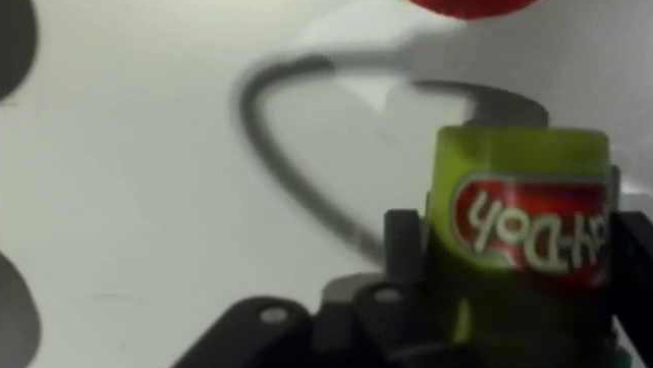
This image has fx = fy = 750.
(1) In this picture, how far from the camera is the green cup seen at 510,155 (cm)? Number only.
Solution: 14.3
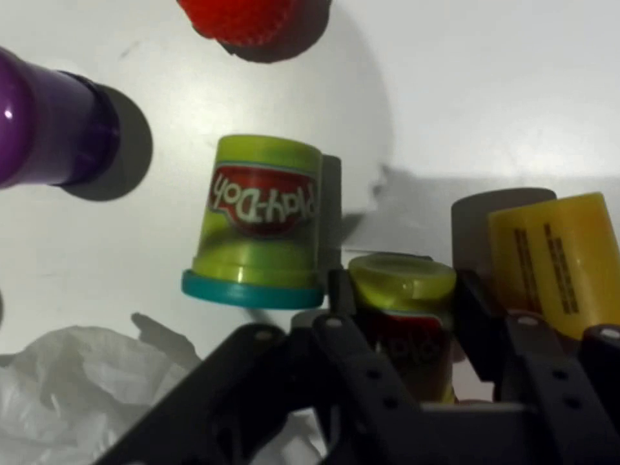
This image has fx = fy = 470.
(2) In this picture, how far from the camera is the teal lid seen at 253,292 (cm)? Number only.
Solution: 14.9
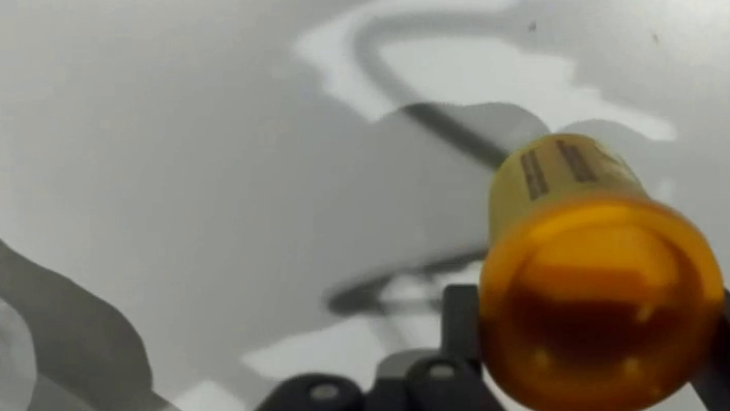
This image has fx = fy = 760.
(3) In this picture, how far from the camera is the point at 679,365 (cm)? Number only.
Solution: 15.1
